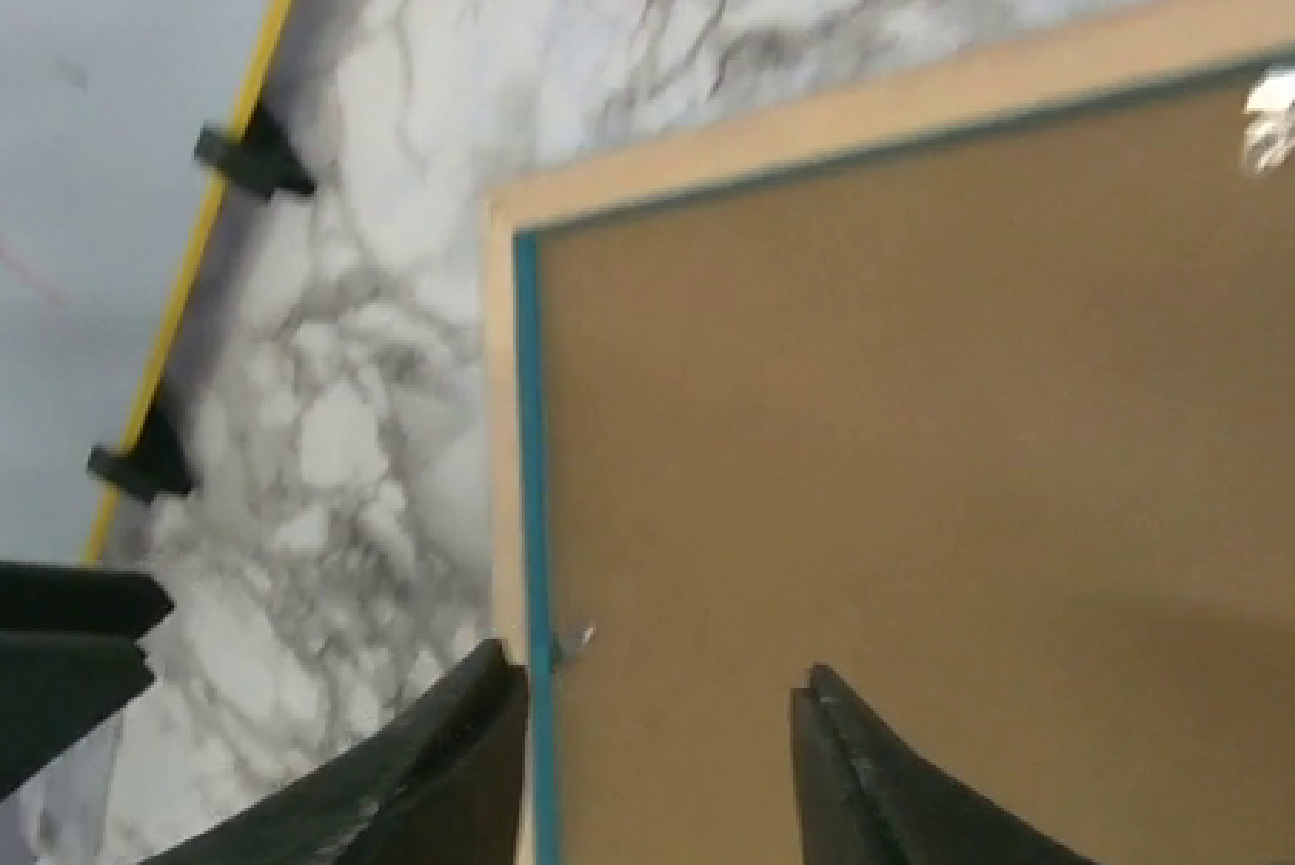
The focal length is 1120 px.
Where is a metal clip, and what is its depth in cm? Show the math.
Location: (1270, 115)
Endpoints: (1267, 171), (1282, 67)
Span in the image = sqrt((1282 - 1267)^2 + (171 - 67)^2) = 105 px
Physical span ≈ 1.9 cm
Distance = focal length * physical span / span in the image = 1120 * 1.9 / 105 = 20.3 cm
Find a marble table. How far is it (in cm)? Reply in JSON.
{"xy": [634, 27], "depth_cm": 30.5}
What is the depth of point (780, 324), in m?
0.267
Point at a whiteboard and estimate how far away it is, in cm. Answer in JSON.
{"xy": [7, 138], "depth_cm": 39.3}
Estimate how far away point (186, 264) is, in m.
0.426
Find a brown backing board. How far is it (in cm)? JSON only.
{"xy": [1062, 423], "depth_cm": 22.4}
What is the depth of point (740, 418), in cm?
27.7
